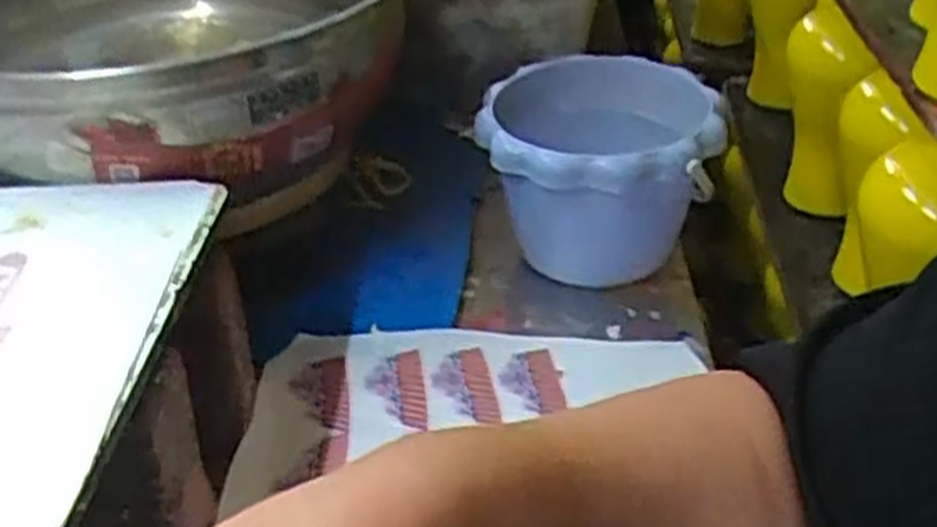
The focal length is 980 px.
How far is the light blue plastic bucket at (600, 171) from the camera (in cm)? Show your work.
Edge pixels: (474, 140), (727, 140)
Actual size ≈ 17.3 cm
Size in the image = 727 - 474 = 253 px
Distance from the camera = focal length · actual size / size in the image = 980 · 17.3 / 253 = 67.0 cm
